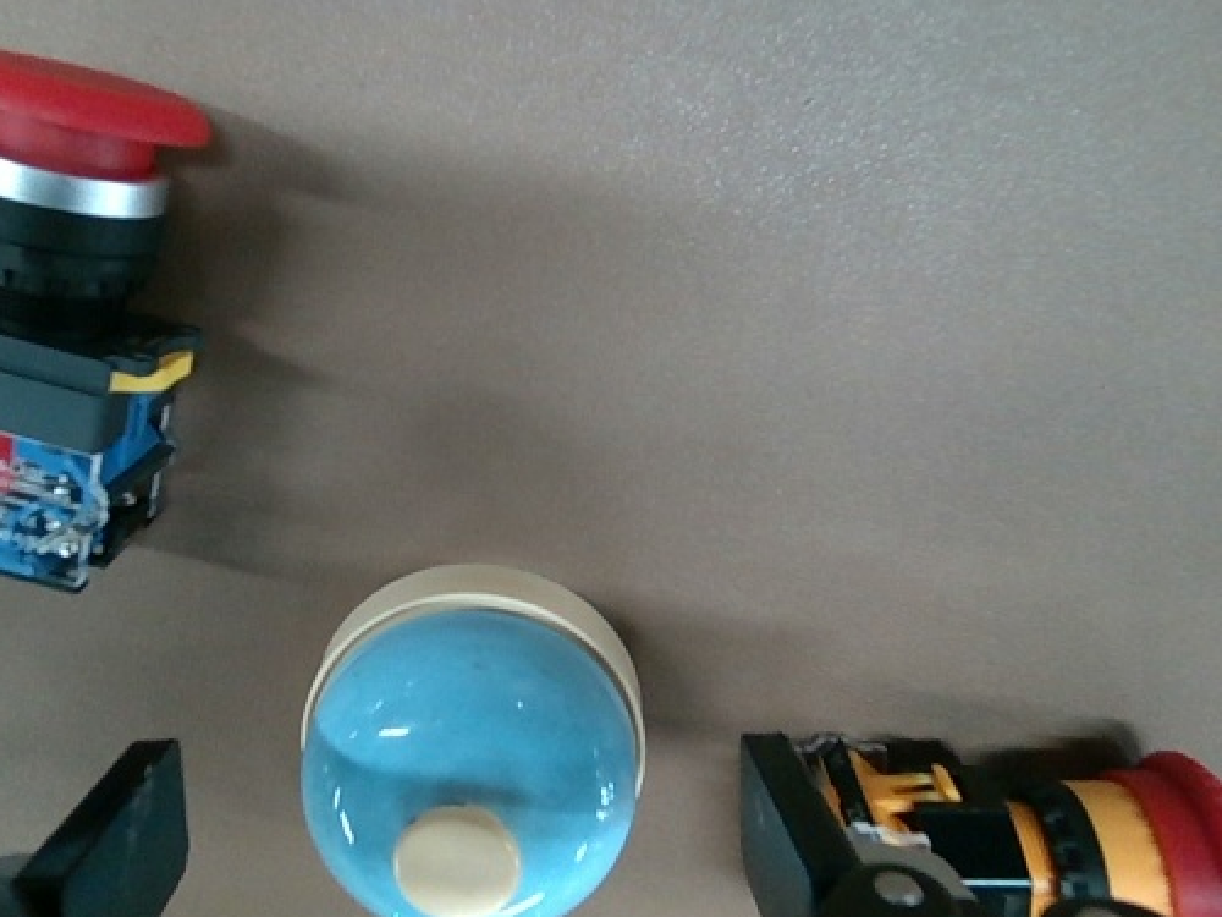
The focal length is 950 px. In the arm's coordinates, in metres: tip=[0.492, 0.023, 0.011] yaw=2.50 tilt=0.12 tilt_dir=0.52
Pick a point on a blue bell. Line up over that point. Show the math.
Blue bell: at (472, 744)
Where the gripper would land: (461, 754)
Gap right in the picture ~ 0.004 m
Gap up in the picture ~ 0.010 m
Picture right, in the arm's axes = (cos(yaw), sin(yaw)) = (cos(2.50), sin(2.50)) = (-0.801, 0.598)
Picture up, in the arm's axes = (-sin(yaw), cos(yaw)) = (-0.598, -0.801)
Move = gap right * picture right + gap up * picture up = 0.004 * (-0.801, 0.598) + 0.010 * (-0.598, -0.801) = (-0.009, -0.006) m
New position = tip + move = (0.492, 0.023) + (-0.009, -0.006) = (0.483, 0.017) m
Distance to move = sqrt((-0.009)**2 + (-0.006)**2) = 0.011 m
Already lined up (within 0.02 m)? 0.011 < 0.02, so yes
